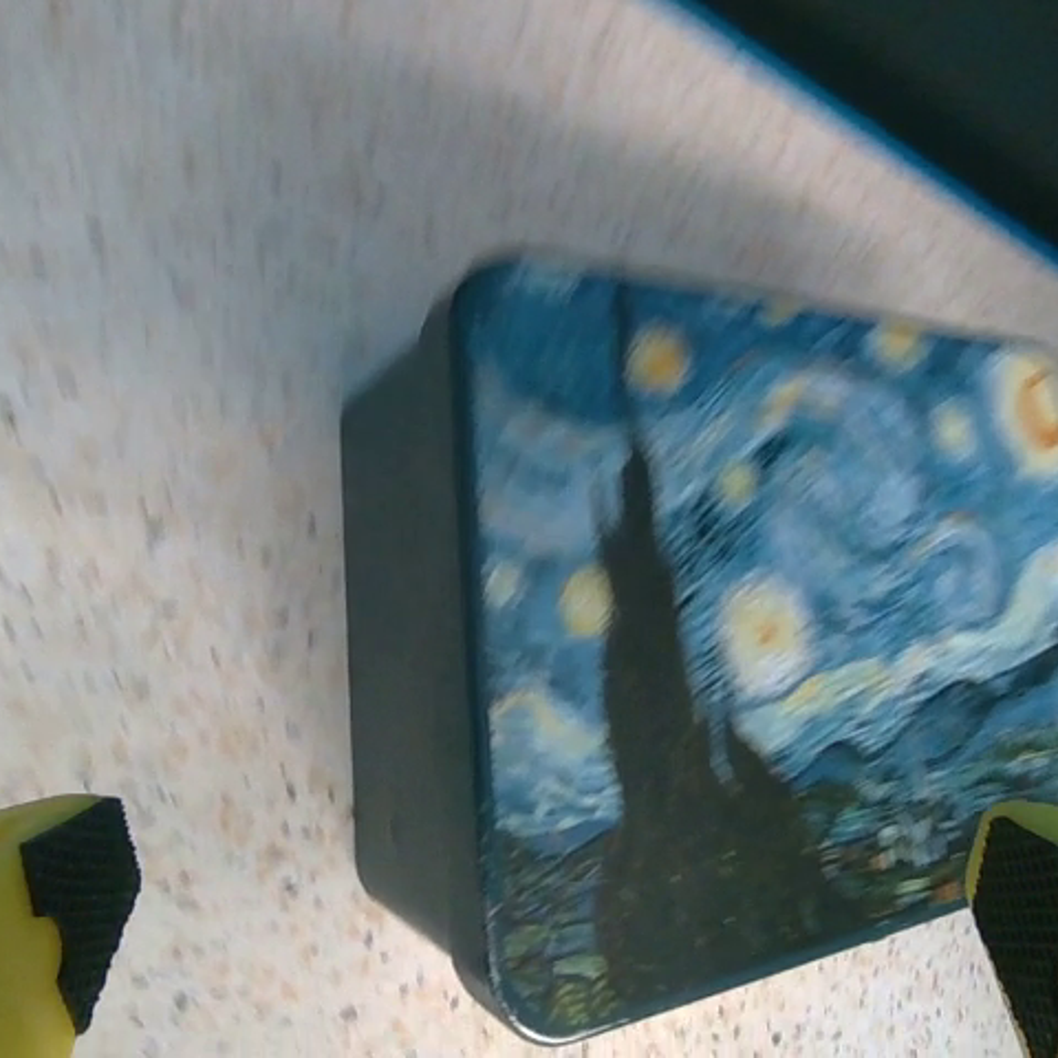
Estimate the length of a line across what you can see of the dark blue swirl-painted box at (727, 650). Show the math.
Actual size: about 12.7 cm
Edge pixels: (715, 291), (739, 981)
Size in pixels = sqrt((739 - 715)^2 + (981 - 291)^2) = 690 px
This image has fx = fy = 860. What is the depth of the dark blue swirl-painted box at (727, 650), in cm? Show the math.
Distance from the camera = focal length * actual size / size in pixels = 860 * 12.7 / 690 = 15.8 cm
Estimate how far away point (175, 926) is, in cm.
17.5
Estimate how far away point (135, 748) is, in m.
0.176
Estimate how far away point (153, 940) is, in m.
0.173
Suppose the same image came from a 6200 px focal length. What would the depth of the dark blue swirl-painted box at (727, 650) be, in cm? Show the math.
Distance from the camera = focal length * actual size / size in pixels = 6200 * 12.7 / 690 = 114.1 cm
